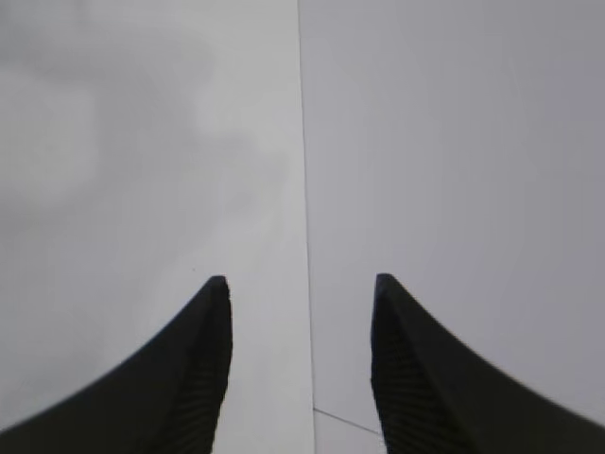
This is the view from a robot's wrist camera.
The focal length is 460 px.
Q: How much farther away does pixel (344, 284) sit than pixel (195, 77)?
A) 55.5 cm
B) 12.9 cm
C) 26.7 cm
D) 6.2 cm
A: B
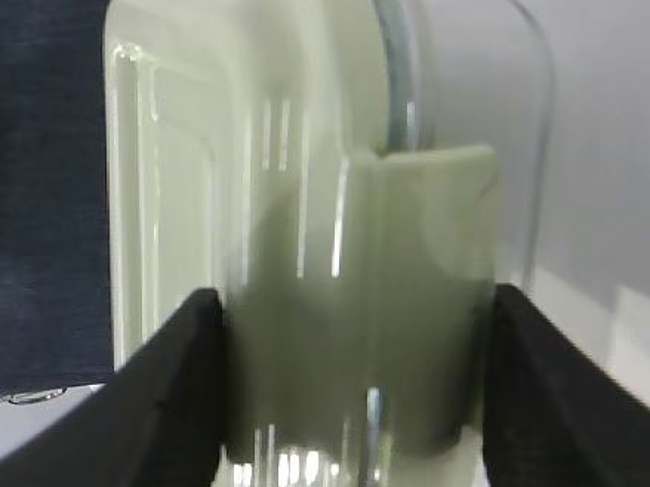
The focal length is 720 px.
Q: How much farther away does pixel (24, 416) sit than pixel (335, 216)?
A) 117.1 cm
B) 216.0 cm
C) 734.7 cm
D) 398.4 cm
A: A
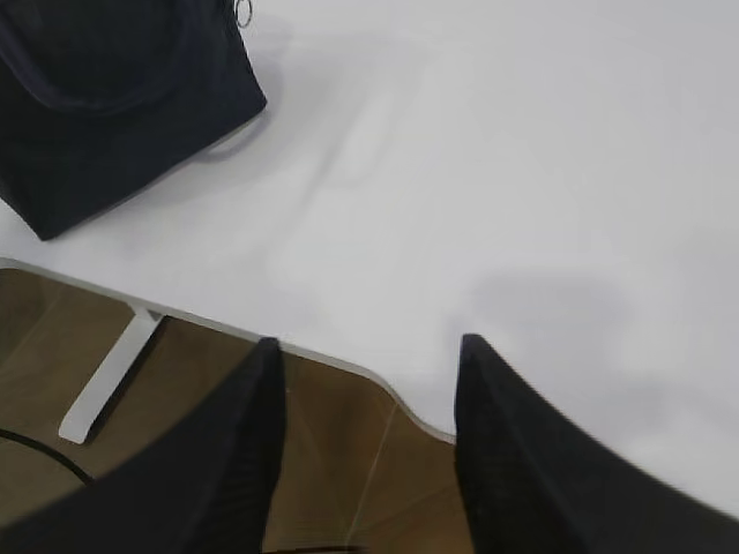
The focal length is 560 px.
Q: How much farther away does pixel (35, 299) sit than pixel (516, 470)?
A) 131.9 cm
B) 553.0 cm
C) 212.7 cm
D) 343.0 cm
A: A
